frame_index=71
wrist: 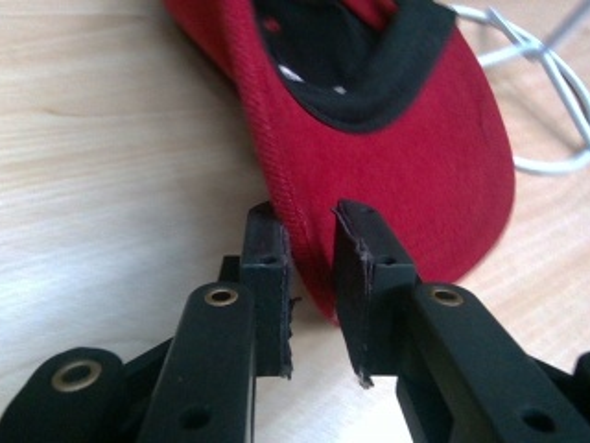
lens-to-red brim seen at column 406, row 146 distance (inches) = 7.9
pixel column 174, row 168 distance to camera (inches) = 6.4
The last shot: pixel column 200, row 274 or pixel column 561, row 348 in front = pixel column 200, row 274
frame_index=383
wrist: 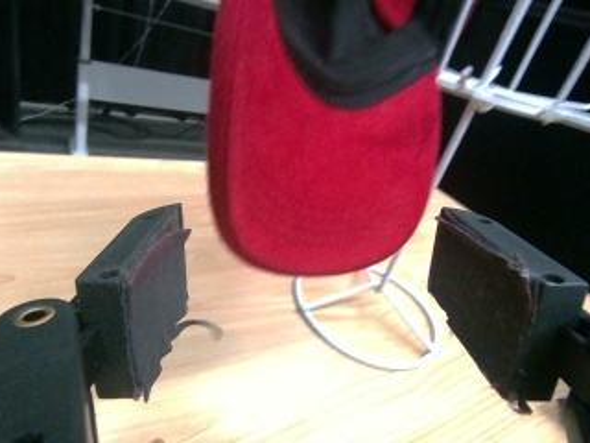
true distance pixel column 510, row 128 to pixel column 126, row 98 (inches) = 53.2
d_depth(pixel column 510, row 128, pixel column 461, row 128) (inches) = 38.8
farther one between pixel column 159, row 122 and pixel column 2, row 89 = pixel column 159, row 122
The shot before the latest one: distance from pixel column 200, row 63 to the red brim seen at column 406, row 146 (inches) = 4.3
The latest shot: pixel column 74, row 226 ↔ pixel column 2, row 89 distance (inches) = 51.5
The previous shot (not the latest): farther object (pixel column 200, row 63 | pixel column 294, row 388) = pixel column 200, row 63
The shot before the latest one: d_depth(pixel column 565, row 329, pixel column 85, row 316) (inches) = 2.2
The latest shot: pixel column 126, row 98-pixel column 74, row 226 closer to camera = pixel column 74, row 226
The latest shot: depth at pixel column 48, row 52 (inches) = 64.3
